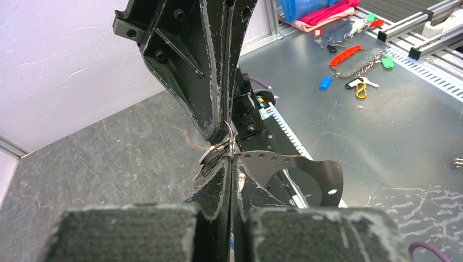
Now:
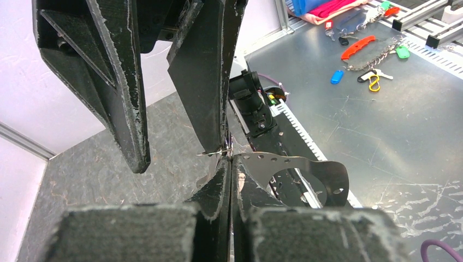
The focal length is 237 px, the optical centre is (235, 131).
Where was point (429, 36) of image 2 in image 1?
[412, 48]
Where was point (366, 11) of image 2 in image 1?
[353, 22]
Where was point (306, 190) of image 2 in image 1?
[295, 193]
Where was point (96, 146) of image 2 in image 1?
[75, 144]
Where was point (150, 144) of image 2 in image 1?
[134, 144]
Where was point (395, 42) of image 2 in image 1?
[380, 52]
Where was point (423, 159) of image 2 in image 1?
[407, 164]
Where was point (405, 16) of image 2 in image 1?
[389, 28]
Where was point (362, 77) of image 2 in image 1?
[350, 84]
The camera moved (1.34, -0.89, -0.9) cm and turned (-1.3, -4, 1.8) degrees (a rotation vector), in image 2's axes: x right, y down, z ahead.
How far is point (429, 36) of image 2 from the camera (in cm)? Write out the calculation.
Same point in image 1: (412, 48)
Lens distortion: small
Without the rotation = (412, 48) rotated by (1.3, 4, -1.8) degrees = (438, 31)
Parallax in x = 438 - 429 = 9 px, too small to triangulate
Depth ~ 56.7 cm
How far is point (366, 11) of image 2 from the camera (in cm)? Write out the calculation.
Same point in image 1: (353, 22)
Lens distortion: small
Without the rotation = (353, 22) rotated by (1.3, 4, -1.8) degrees = (372, 7)
Parallax in x = 372 - 366 = 6 px, too small to triangulate
Depth ~ 74.6 cm
